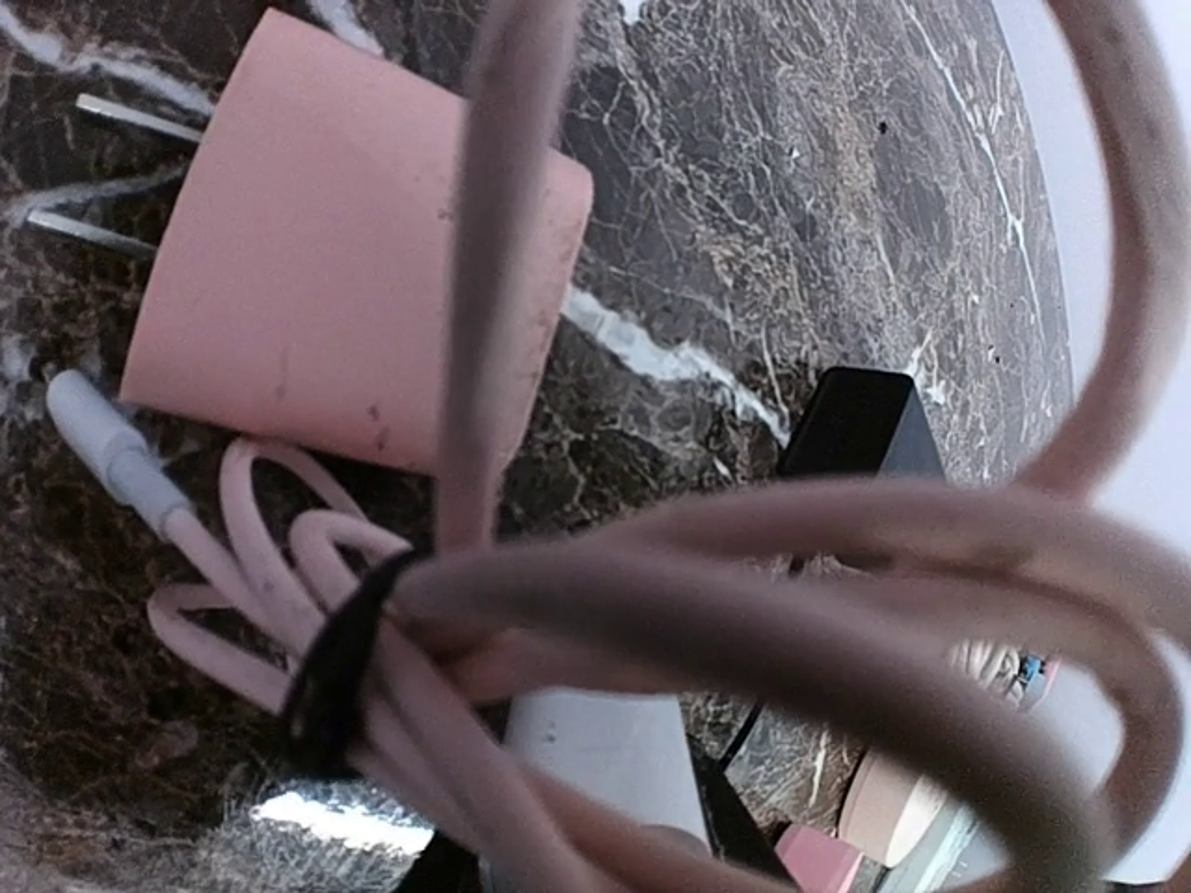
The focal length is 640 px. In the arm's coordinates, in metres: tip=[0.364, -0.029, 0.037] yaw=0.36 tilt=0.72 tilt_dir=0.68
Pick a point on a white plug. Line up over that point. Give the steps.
White plug: at (114, 451)
Where the gripper would land: (510, 720)
Error right in the image ≈ -0.056 m
Error up in the image ≈ 0.059 m
Image right, in the arm's axes = (cos(yaw), sin(yaw)) = (cos(0.36), sin(0.36)) = (0.936, 0.352)
Image up, in the arm's axes = (-sin(yaw), cos(yaw)) = (-0.352, 0.936)
Move = error right · image right + error up · image up = -0.056 · (0.936, 0.352) + 0.059 · (-0.352, 0.936) = (-0.073, 0.036) m
Target = tip + move = (0.364, -0.029) + (-0.073, 0.036) = (0.291, 0.007) m
Distance to move = √((-0.073)² + 0.036²) = 0.081 m
Lined up before moving (within 0.02 m)? 0.081 ≥ 0.02, so no
